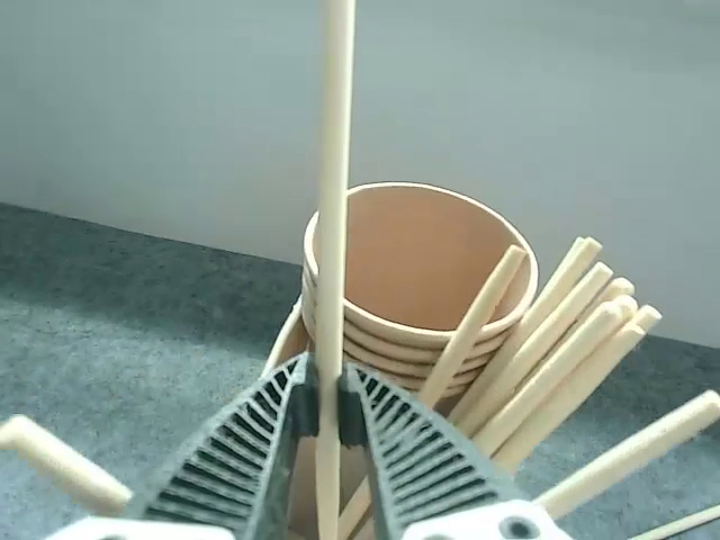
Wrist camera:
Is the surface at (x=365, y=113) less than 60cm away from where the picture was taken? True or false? True.
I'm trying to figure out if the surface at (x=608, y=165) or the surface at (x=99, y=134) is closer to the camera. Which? surface at (x=608, y=165)
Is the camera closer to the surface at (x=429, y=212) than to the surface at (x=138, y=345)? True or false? True.
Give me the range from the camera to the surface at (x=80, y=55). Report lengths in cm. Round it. 37
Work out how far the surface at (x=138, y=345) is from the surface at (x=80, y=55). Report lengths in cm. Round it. 21
